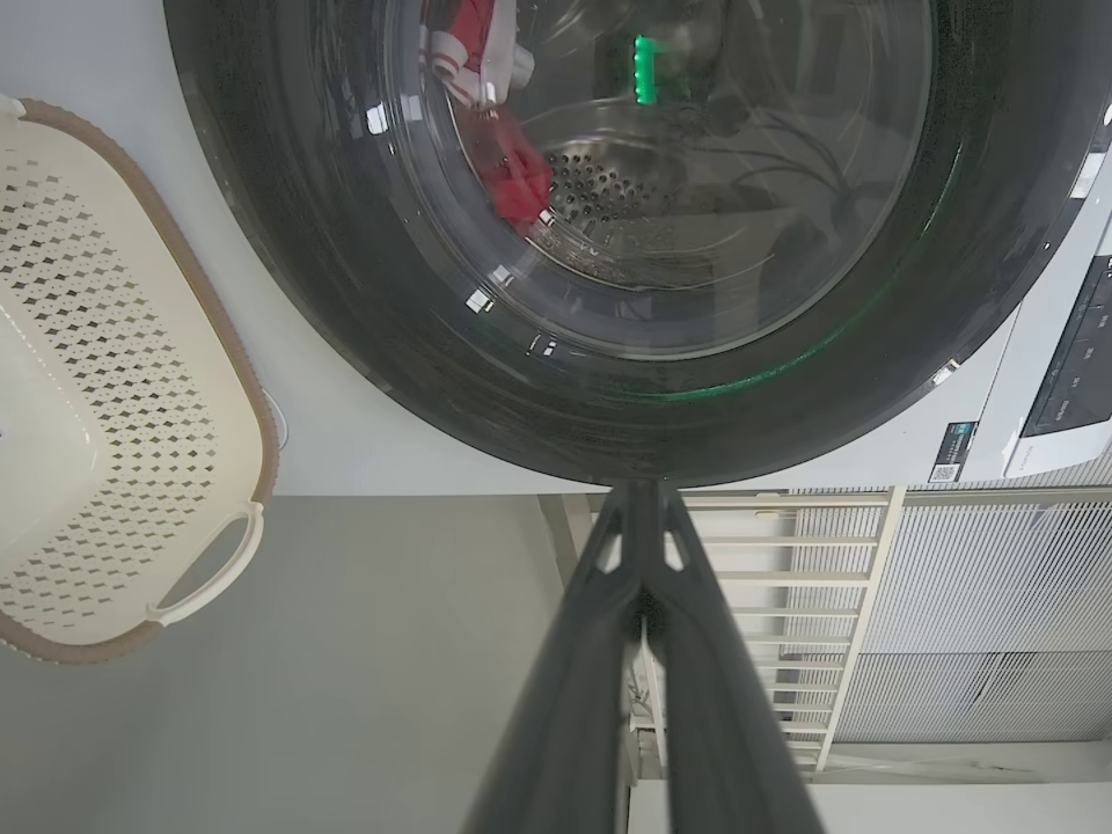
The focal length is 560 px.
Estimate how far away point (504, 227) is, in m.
0.419
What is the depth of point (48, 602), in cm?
33.6
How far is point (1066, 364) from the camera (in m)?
0.404
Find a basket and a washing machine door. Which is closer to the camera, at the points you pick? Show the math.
Basket: pixel (235, 348), depth ≈ 42.1 cm
Washing machine door: pixel (306, 232), depth ≈ 32.3 cm
Comparison: 32.3 < 42.1
Answer: washing machine door
